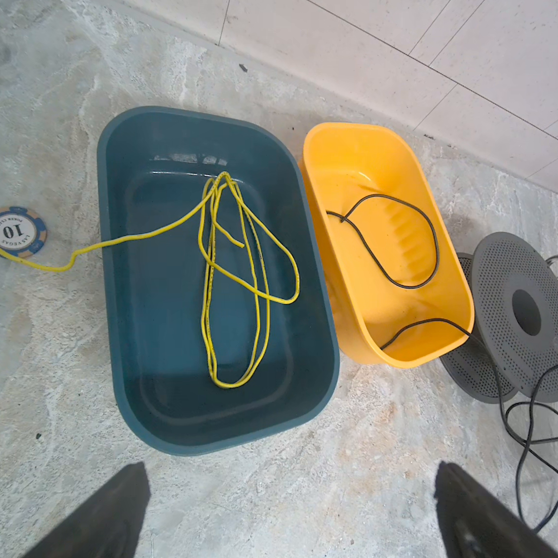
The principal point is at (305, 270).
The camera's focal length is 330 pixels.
**Question:** Locate the poker chip relative to the gripper fingertips. Express the answer as x, y, z in m on the camera axes x right, y up, z forward.
**Answer:** [-0.210, 0.097, 0.153]

